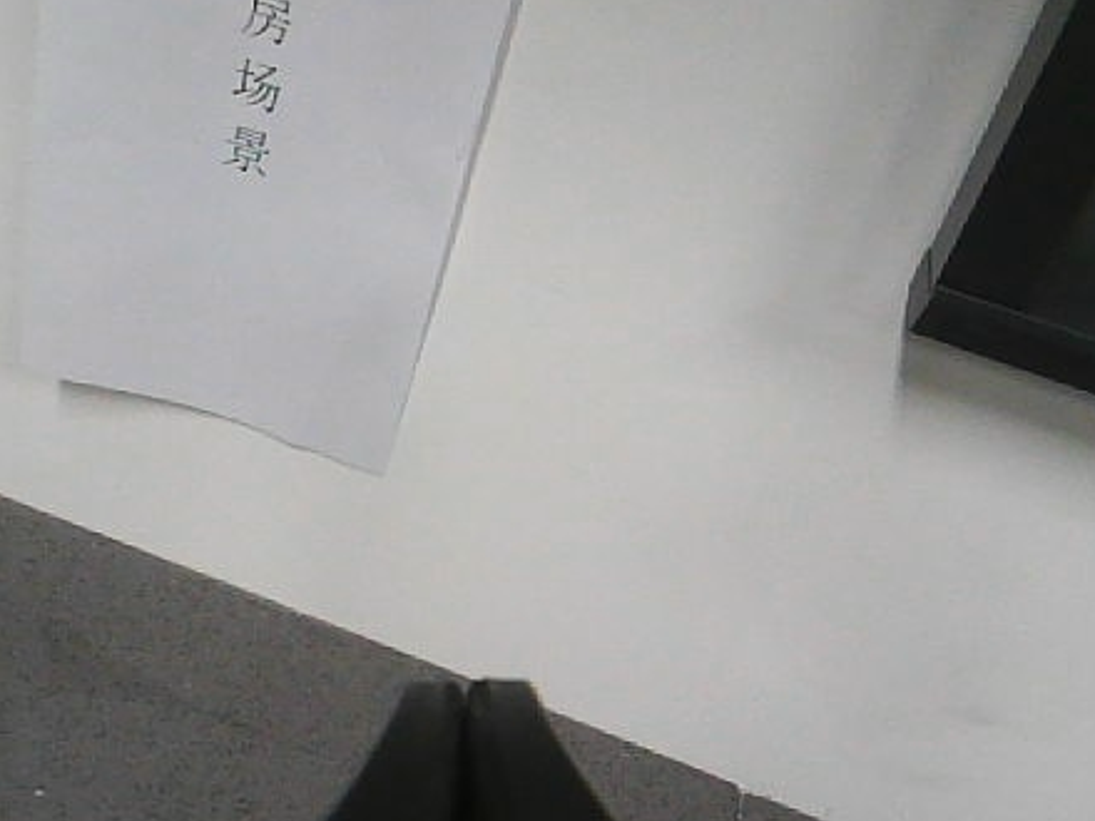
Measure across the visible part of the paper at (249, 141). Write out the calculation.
Real size: about 20.8 cm
Edge pixels: (37, 84), (460, 199)
Apparent size = sqrt((460 - 37)^2 + (199 - 84)^2) = 438 px
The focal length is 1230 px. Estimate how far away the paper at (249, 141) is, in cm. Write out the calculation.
Distance from the camera = focal length * real size / apparent size = 1230 * 20.8 / 438 = 58.4 cm
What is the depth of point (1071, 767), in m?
0.617
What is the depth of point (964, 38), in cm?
48.0
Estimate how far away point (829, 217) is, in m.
0.527
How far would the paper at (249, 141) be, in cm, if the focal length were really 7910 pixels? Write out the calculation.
Distance from the camera = focal length * real size / apparent size = 7910 * 20.8 / 438 = 375.6 cm
